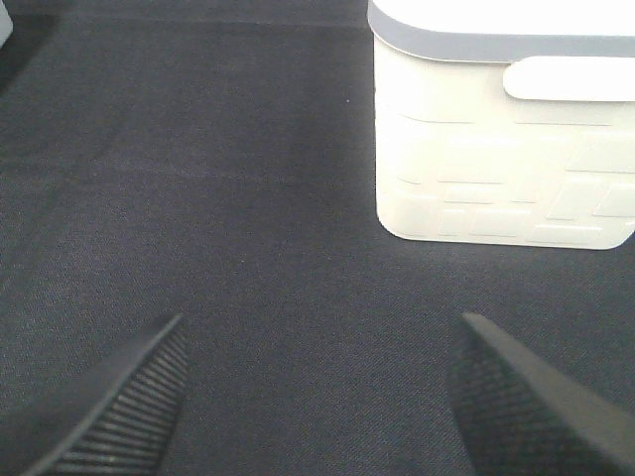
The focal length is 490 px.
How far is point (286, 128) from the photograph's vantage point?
0.500m

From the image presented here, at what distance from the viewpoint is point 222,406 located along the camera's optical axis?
0.319m

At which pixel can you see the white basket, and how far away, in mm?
[496, 149], 296 mm

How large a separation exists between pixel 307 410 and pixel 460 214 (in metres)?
0.170

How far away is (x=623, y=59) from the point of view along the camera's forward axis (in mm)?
233

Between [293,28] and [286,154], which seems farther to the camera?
[293,28]

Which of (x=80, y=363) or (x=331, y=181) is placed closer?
(x=80, y=363)

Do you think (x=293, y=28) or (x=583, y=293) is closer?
(x=583, y=293)

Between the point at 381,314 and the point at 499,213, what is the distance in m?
0.110

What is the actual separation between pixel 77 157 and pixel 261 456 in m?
0.338

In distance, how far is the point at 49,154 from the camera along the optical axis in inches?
19.16

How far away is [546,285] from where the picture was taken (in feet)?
1.210

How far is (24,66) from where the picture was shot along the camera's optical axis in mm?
600

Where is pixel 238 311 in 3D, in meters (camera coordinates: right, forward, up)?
(-0.058, 0.363, -0.067)

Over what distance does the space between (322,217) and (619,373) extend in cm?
23.6

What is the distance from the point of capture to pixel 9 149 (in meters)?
0.495

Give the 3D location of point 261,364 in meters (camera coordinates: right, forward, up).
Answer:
(-0.038, 0.336, -0.097)

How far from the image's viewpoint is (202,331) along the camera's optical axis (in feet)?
1.161
